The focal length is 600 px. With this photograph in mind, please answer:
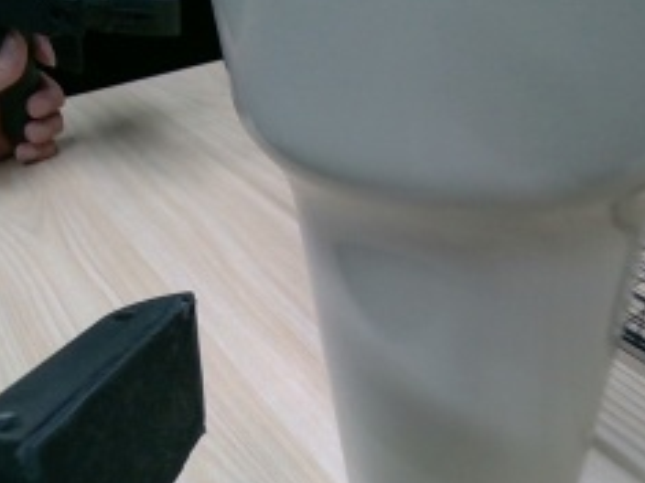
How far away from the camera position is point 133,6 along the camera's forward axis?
392 millimetres

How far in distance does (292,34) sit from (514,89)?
0.03 meters

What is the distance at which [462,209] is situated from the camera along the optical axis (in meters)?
0.09

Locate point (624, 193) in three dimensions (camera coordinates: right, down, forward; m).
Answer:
(0.047, -0.008, 0.088)

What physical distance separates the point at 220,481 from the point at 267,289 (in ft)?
0.36

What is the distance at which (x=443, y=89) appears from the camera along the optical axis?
79mm

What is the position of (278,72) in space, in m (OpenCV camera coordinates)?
(-0.006, -0.025, 0.093)

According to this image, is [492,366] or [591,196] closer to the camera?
[591,196]

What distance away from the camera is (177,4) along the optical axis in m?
0.41

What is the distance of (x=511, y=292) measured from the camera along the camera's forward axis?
10.3 cm

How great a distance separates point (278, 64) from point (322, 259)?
0.138 ft

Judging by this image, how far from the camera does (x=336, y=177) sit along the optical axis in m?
0.10

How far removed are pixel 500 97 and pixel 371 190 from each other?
25 mm

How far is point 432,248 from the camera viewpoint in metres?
0.10

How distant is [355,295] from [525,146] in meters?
0.05

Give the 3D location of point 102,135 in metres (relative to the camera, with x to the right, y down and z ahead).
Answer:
(-0.164, -0.080, 0.491)

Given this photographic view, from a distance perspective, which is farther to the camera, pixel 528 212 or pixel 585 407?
pixel 585 407

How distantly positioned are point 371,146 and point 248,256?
250 mm

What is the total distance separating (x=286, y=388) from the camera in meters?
0.25

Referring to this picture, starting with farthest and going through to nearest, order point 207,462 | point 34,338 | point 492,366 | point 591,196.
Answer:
1. point 34,338
2. point 207,462
3. point 492,366
4. point 591,196

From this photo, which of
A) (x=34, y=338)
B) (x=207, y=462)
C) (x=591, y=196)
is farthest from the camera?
(x=34, y=338)

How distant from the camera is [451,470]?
0.448ft

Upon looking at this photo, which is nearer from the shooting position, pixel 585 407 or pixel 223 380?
pixel 585 407
